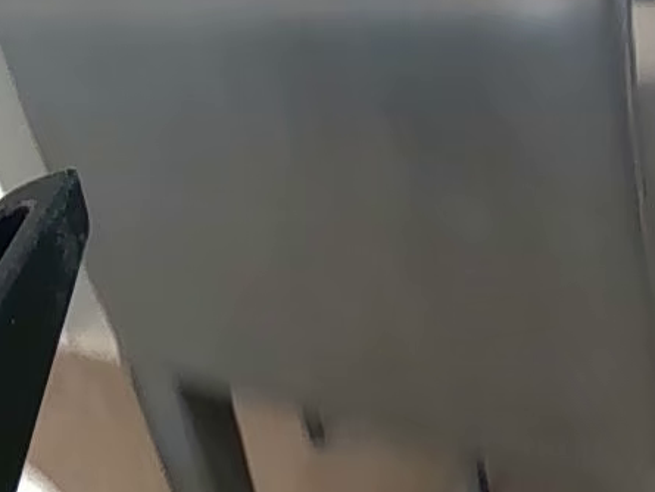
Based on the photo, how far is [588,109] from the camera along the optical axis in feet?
1.106

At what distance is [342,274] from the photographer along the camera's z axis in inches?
17.95

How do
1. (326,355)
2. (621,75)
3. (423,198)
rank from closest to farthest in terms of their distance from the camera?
(621,75), (423,198), (326,355)

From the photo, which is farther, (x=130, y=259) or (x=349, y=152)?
(x=130, y=259)

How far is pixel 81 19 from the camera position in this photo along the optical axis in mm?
467

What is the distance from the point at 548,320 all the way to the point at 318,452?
93.5 cm

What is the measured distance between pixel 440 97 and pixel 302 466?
982mm

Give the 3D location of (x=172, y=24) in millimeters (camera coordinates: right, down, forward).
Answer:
(-70, -101, 432)

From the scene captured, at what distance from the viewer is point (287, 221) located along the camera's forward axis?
0.458 metres

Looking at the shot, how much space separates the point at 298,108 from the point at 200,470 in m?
0.341

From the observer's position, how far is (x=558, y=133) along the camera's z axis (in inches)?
13.72

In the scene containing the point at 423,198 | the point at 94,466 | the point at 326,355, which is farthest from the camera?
the point at 94,466

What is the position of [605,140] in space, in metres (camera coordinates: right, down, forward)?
(0.102, -0.039, 0.341)

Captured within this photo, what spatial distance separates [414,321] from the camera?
0.446m

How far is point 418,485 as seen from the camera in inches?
46.98

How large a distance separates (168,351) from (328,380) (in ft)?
0.406

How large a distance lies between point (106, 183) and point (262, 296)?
109mm

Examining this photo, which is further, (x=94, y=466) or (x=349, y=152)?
(x=94, y=466)

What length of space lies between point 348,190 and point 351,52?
0.223ft

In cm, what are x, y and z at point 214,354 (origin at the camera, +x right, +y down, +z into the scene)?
(-6.6, 6.3, 55.6)

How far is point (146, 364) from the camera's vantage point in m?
0.608

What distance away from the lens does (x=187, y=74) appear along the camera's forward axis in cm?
44.3
